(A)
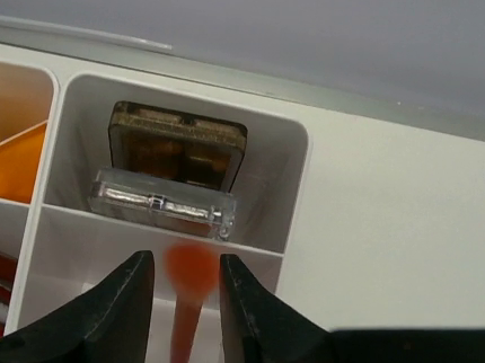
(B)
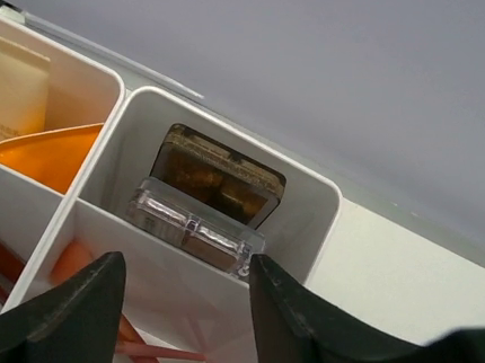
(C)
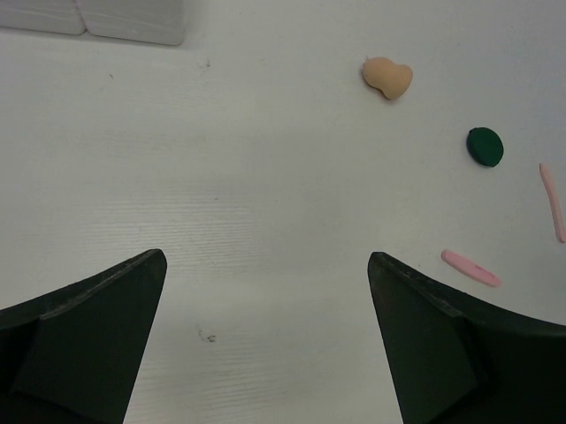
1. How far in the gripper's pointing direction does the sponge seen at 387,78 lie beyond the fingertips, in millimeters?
278 millimeters
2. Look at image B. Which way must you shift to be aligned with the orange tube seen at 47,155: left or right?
left
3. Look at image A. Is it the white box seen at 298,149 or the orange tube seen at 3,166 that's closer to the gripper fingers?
the white box
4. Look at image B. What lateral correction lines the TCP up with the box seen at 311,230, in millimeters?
50 millimeters right
